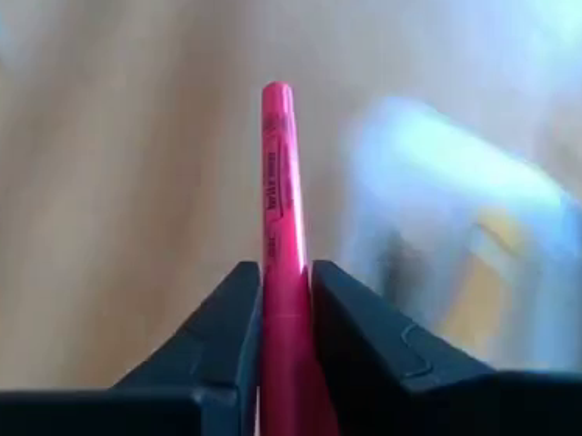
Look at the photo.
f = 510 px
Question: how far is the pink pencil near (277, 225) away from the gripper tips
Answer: 1.3 centimetres.

